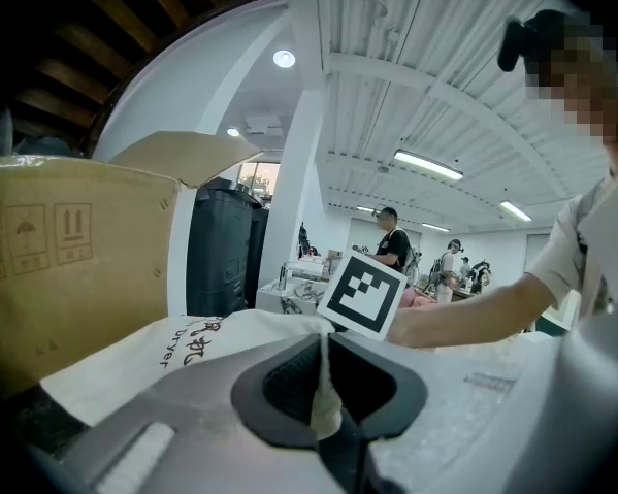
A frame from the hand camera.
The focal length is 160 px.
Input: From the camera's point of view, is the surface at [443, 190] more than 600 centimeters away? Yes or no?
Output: no
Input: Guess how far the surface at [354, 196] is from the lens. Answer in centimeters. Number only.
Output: 401.3
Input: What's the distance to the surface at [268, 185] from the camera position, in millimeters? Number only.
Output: 3757
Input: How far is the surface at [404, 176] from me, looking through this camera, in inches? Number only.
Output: 101.7
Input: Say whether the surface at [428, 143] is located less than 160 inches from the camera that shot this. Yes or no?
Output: yes
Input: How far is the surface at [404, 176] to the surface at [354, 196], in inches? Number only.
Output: 61.4
